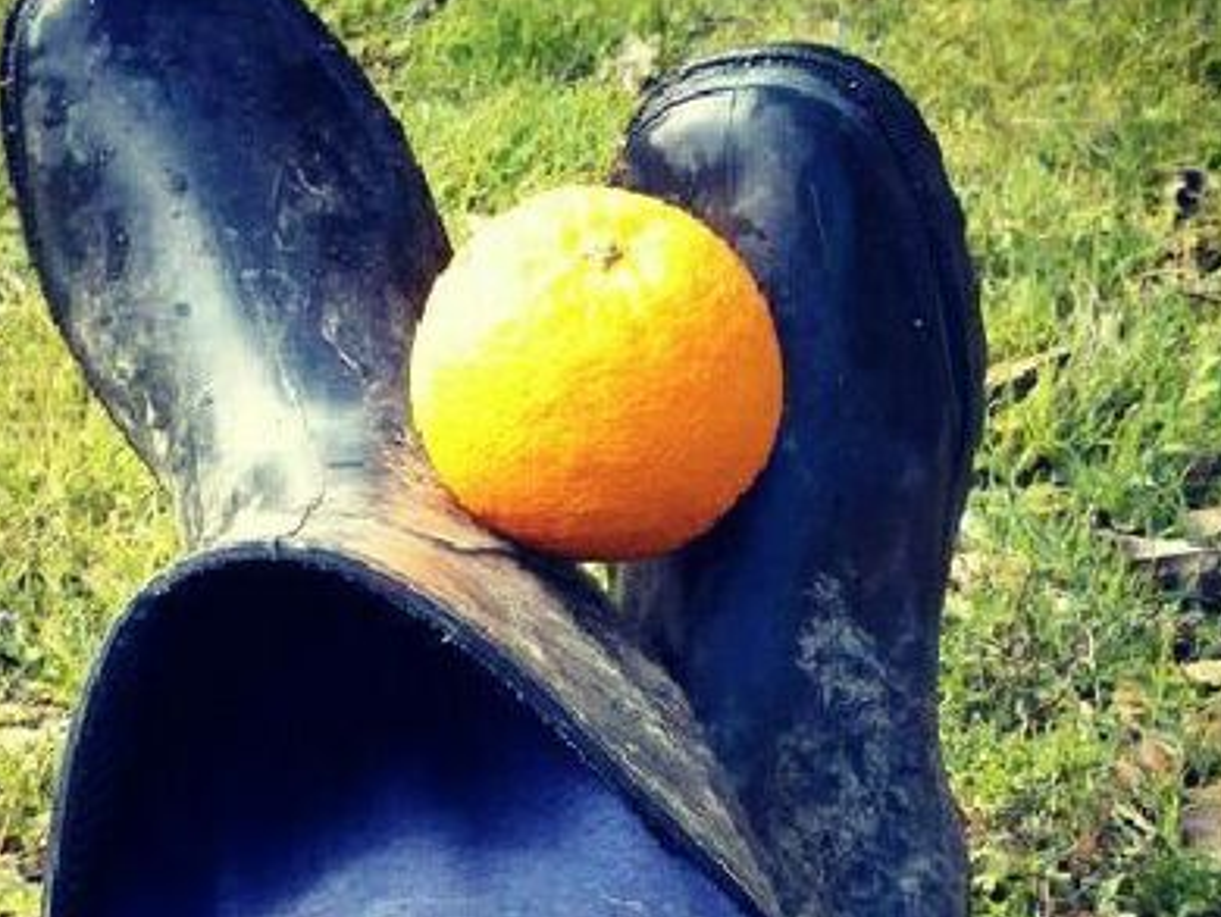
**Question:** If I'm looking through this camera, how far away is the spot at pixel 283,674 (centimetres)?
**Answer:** 64.8 centimetres.

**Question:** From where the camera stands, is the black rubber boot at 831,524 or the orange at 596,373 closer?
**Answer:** The orange.

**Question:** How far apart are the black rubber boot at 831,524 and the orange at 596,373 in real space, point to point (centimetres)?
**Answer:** 12.9 centimetres.

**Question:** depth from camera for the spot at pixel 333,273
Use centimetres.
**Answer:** 76.2 centimetres.

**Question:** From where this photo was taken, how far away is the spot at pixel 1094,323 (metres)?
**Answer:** 0.854 metres.

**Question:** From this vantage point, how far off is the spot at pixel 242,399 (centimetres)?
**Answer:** 74.3 centimetres.

